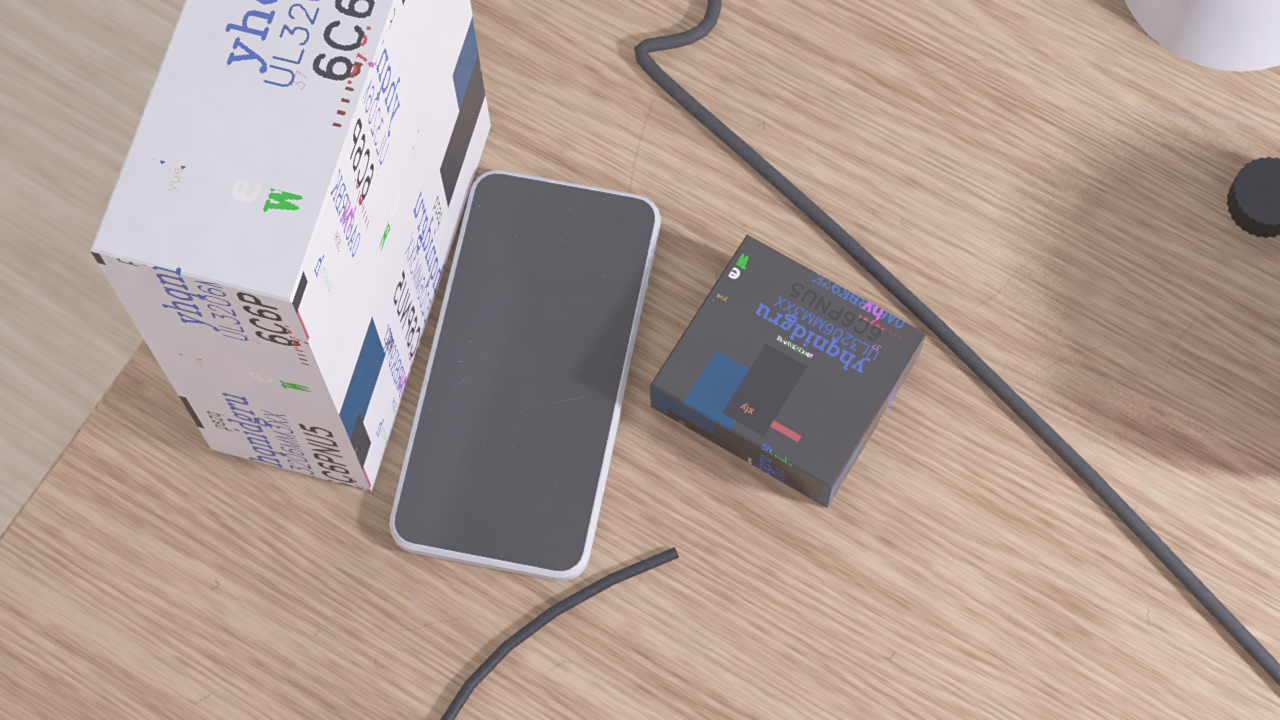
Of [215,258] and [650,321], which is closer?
[215,258]

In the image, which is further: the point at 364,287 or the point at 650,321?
the point at 650,321

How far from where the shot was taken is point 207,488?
87.3 cm

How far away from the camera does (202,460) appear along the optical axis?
0.876 m

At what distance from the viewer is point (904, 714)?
0.841 meters

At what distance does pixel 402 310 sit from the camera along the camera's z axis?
33.22 inches

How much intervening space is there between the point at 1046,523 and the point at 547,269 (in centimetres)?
20.9

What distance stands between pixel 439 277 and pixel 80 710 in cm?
20.7

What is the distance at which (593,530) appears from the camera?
0.859 meters

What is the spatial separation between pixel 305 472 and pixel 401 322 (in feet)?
0.233

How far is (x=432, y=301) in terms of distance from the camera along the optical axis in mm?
894

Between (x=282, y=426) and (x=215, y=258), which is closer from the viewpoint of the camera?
(x=215, y=258)

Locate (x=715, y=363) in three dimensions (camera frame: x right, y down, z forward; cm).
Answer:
(2.8, 0.1, 85.9)

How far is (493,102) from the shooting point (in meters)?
0.925

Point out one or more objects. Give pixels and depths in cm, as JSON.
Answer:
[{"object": "phone", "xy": [526, 376], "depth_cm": 87.7}]

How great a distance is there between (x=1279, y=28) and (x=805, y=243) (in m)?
0.197

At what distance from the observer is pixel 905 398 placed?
0.881 m

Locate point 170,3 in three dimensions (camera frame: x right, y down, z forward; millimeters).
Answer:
(-380, -288, 1898)
